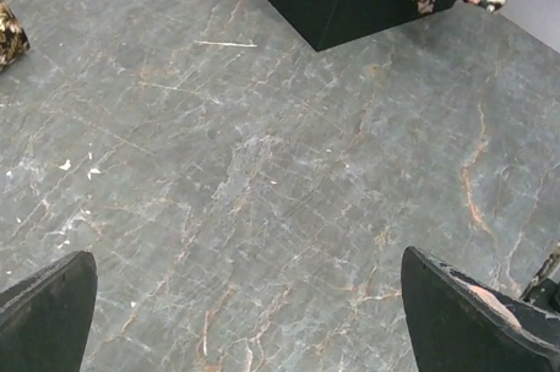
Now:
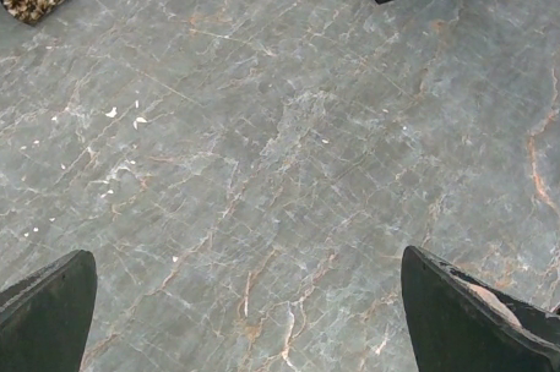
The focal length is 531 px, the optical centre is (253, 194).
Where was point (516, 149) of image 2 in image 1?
[452, 180]
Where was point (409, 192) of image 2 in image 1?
[355, 226]
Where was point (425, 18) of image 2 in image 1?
[361, 63]
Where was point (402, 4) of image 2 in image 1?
[339, 51]
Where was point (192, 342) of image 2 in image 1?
out of view
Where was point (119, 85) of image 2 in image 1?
[72, 138]
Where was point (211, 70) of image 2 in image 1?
[161, 120]
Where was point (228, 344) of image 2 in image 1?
out of view
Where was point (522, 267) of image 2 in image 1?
hidden
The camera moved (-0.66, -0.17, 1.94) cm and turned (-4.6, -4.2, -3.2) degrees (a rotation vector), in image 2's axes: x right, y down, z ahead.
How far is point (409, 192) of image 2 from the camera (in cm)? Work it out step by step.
Same point in image 1: (355, 226)
Lens distortion: small
Corrected for the turn = (355, 226) rotated by (4.6, 4.2, 3.2) degrees = (395, 190)
Shift in x = 395 − 409 = -14 px
Pixels from centre = 395 − 253 = 142 px
Depth = (focal length × move right − pixels from centre × move ahead) / shift = (531 × (-0.66) − 142 × 1.94) / (-14) = (-350.46 − 275.48) / (-14) = -625.94 / (-14) = 44.7 cm
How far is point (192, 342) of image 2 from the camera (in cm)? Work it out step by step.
Same point in image 1: out of view, so can't triangulate
Depth ≈ 36.4 cm
